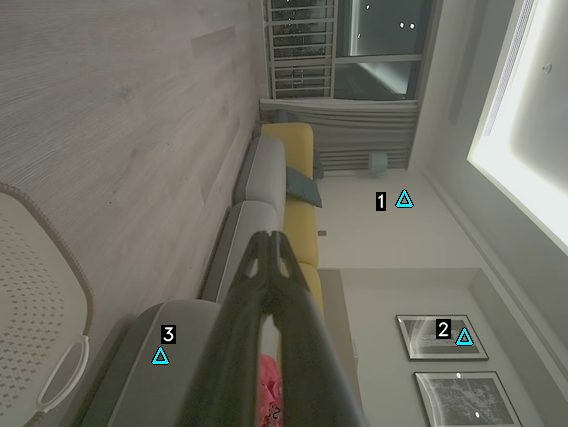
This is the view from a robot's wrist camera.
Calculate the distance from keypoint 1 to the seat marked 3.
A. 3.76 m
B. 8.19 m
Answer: A.
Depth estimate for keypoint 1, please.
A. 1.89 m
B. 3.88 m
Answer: B.
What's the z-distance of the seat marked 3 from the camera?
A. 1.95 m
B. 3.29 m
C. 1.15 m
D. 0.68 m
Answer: D.
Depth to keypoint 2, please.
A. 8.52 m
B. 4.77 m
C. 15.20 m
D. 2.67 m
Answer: D.
